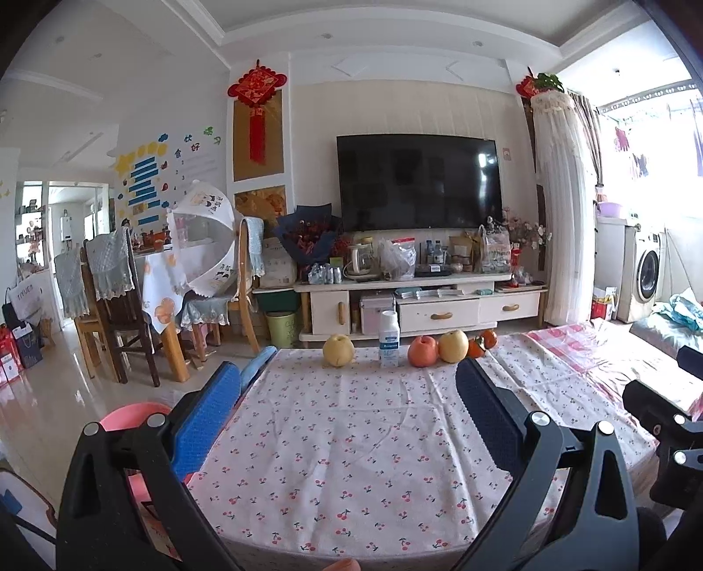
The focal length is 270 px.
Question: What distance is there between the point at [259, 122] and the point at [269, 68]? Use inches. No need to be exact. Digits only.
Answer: 21

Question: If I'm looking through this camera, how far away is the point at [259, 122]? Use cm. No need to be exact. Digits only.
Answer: 173

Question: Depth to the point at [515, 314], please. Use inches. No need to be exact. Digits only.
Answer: 65

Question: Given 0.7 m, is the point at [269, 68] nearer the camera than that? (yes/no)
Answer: no

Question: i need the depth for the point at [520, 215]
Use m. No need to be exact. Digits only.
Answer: 1.79

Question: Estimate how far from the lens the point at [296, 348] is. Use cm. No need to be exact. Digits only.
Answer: 180

